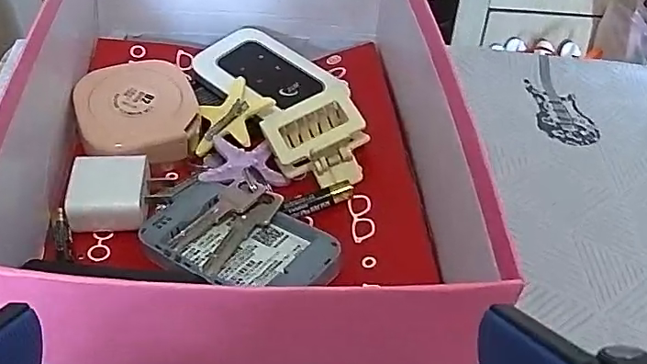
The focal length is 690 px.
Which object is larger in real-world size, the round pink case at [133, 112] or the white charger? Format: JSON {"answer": "round pink case"}
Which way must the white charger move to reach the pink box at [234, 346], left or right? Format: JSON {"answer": "right"}
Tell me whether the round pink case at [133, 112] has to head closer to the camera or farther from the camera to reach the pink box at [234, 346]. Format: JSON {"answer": "closer"}
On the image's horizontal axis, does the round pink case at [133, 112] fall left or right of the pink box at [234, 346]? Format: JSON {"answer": "left"}
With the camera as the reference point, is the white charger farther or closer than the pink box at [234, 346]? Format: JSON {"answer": "farther"}
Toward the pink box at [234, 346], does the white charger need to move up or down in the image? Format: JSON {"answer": "down"}
